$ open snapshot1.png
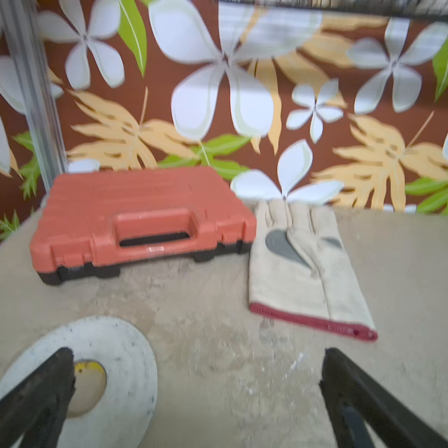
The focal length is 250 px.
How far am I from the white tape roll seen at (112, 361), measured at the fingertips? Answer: 15.2 cm
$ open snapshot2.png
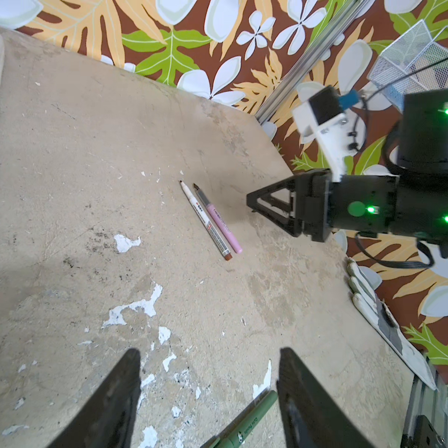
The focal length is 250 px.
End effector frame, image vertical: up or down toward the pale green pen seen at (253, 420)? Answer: Down
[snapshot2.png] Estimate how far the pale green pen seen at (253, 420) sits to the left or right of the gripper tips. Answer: Right: 4.3 cm
